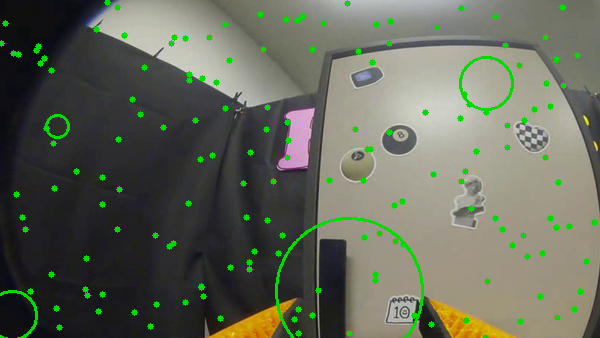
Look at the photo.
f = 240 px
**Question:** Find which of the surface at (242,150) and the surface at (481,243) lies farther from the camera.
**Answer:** The surface at (242,150)

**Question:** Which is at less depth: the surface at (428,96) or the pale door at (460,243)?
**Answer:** The pale door at (460,243)

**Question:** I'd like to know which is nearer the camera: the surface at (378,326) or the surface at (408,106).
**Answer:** The surface at (378,326)

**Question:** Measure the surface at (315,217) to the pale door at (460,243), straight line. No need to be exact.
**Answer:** 17cm

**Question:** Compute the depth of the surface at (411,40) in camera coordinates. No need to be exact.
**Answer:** 33cm

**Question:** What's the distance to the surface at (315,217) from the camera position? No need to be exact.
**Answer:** 28cm

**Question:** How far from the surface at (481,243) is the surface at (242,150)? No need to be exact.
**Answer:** 112cm

